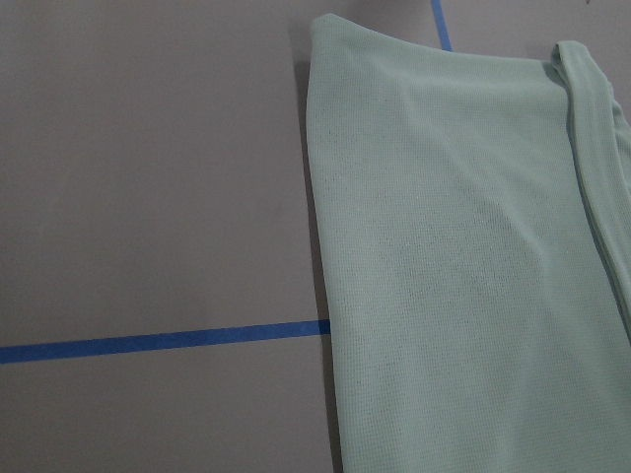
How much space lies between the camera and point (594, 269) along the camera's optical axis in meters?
0.37

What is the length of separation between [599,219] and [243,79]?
0.32 metres

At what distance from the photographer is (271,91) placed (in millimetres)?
371

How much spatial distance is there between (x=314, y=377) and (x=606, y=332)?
0.766 ft

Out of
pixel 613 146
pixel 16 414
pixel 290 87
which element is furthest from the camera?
pixel 613 146

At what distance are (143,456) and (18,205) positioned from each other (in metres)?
0.18

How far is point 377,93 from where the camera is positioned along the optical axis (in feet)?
1.28

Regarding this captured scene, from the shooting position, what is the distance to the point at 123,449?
0.27 m

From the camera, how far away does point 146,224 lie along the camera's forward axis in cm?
31.4

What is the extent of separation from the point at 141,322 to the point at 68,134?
14.7 centimetres

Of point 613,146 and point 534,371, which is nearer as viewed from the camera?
point 534,371

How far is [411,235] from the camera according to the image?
0.35 meters

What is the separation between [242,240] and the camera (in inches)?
12.73

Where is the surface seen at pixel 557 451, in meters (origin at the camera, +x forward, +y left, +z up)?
(0.315, -0.167, -0.147)

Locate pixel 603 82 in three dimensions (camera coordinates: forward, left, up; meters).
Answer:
(0.435, -0.275, 0.150)

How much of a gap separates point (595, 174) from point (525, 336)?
174mm

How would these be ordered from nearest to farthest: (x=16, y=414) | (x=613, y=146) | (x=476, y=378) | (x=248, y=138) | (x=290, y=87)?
(x=16, y=414) < (x=476, y=378) < (x=248, y=138) < (x=290, y=87) < (x=613, y=146)

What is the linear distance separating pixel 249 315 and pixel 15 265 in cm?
15.1

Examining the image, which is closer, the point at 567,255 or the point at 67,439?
the point at 67,439

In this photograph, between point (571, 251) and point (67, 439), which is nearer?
point (67, 439)

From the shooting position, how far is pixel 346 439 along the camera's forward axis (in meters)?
0.29

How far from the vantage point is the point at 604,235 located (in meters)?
0.39

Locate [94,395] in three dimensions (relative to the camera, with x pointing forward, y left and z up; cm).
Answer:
(27.3, 13.2, -9.3)
